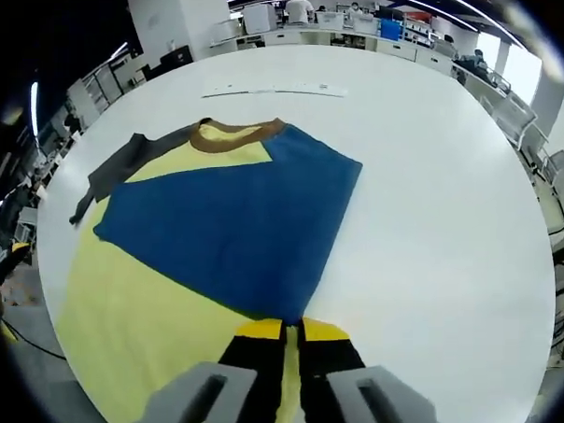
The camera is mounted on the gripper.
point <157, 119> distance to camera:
33.9 cm
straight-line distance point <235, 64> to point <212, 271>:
58.1 cm
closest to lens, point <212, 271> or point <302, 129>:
point <212, 271>
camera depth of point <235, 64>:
45.1 cm
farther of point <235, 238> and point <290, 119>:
point <290, 119>
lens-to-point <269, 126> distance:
22.4 cm
